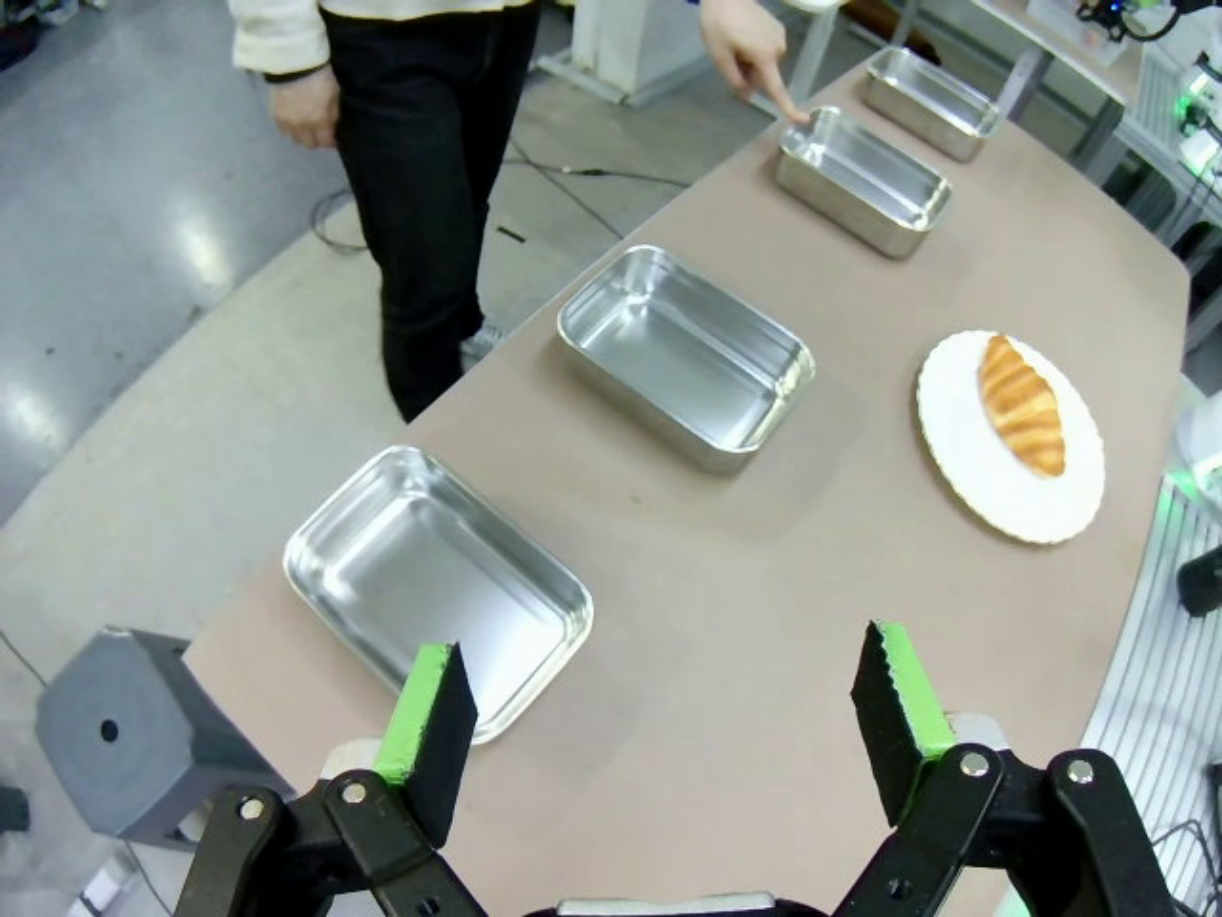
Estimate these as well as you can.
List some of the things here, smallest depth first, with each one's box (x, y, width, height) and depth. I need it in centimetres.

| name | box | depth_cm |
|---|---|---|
| metal tray | [284, 447, 308, 296] | 47.5 |
| white plate | [916, 331, 190, 213] | 54.2 |
| croissant | [980, 334, 85, 144] | 55.3 |
| metal tray | [558, 246, 257, 226] | 57.0 |
| metal tray | [775, 107, 176, 151] | 71.1 |
| gray hexagonal block | [36, 629, 250, 219] | 77.7 |
| metal tray | [865, 48, 137, 114] | 81.2 |

